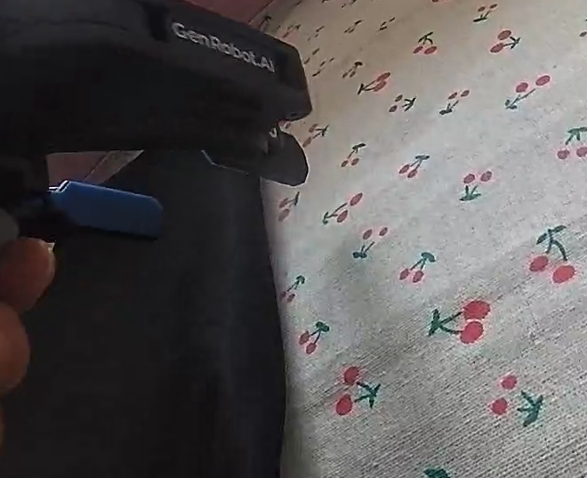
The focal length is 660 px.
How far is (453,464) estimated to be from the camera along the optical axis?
13.8 cm

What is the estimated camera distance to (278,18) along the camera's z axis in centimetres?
46.7

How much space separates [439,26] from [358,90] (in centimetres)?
4.7

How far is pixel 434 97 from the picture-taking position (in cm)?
24.0

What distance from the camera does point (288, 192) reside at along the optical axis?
0.27m

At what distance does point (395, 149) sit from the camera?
0.775 ft

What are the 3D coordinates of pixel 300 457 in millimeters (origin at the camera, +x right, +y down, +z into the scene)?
(2, 58, 172)

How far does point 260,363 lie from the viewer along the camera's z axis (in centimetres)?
20.3

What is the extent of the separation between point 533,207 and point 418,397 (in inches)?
2.29

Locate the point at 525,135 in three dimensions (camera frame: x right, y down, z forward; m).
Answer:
(0.068, -0.033, 0.188)

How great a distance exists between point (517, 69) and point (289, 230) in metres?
0.10

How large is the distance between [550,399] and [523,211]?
5.7cm

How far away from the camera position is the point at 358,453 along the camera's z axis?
0.16 meters

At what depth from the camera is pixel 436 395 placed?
0.15 m

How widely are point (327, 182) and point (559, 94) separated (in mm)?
98

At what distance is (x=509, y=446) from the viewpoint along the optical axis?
12.9cm

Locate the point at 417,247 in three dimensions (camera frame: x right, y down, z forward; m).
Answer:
(0.036, 0.002, 0.190)
